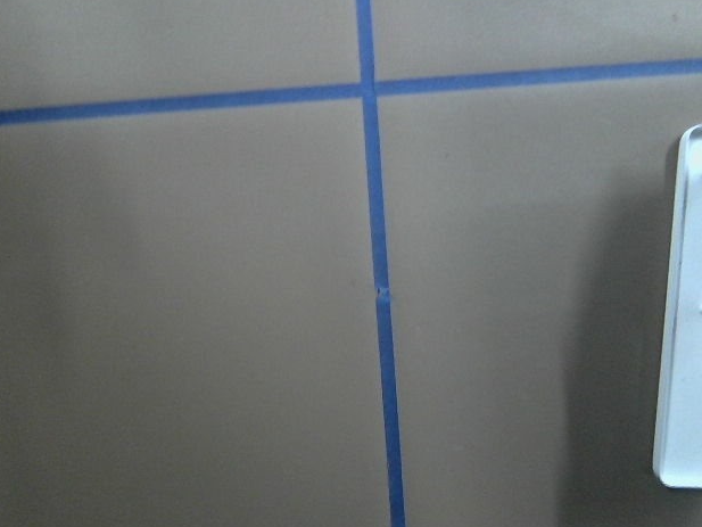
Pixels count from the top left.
- If you stretched a string from the point at (568,265) straight to the point at (597,367), how long would it be?
a: 0.07 m
b: 0.14 m
c: 0.04 m
d: 0.28 m
- a
- From this vantage point, how far off is the point at (559,375)?
a: 0.20 m
b: 0.36 m
- b
- The point at (332,421) closer than 0.2 m to the lens?
a: Yes
b: No
- b
- Compute the depth of the point at (568,265) in camera coordinates.
a: 0.18 m
b: 0.36 m
c: 0.72 m
- b
